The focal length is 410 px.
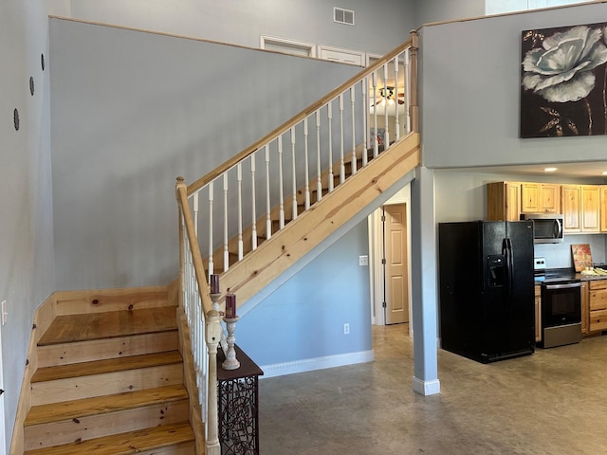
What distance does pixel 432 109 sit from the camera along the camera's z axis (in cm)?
382

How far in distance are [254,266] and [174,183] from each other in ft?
4.77

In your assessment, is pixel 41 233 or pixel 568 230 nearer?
pixel 41 233

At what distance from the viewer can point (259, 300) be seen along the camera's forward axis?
3.21 metres

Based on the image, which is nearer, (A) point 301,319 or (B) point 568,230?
(A) point 301,319

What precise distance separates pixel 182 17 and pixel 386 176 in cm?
351

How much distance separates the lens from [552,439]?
9.98 ft

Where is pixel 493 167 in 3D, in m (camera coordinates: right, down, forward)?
(1.78, -0.56, 3.80)

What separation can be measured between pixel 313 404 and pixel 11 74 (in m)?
3.37

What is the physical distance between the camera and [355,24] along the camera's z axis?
616 centimetres

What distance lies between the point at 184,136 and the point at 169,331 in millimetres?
1953

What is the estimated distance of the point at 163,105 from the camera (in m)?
3.93

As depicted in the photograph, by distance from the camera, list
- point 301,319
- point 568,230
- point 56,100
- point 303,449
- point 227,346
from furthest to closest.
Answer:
point 568,230 > point 301,319 > point 56,100 > point 303,449 > point 227,346

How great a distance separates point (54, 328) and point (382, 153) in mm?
3038

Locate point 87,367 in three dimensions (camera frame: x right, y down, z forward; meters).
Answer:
(-1.43, 0.93, 2.70)

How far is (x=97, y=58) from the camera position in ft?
12.1

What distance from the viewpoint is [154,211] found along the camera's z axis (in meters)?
3.87

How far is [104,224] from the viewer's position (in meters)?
3.69

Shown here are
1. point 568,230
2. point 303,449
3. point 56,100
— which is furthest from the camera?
point 568,230

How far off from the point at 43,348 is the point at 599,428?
417 centimetres

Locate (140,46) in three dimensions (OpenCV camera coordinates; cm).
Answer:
(-153, -170, 383)

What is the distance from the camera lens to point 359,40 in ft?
20.4

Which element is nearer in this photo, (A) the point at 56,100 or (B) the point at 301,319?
(A) the point at 56,100
